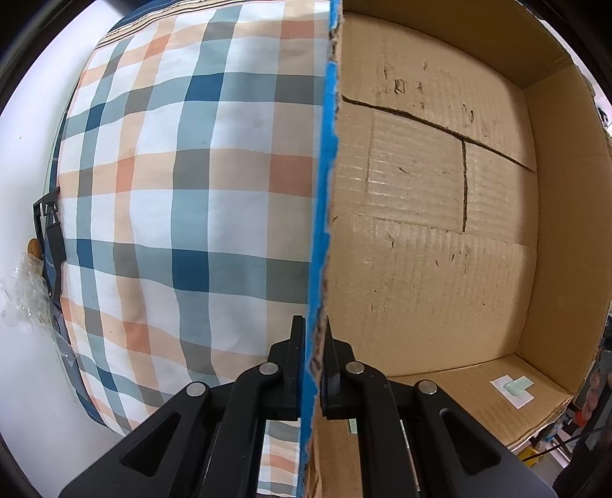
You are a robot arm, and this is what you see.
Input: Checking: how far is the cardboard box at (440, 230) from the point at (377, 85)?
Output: Around 123 mm.
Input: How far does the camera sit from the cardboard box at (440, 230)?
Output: The camera is 156 mm from the cardboard box at (440, 230).
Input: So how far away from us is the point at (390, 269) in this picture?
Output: Somewhere near 159 mm.
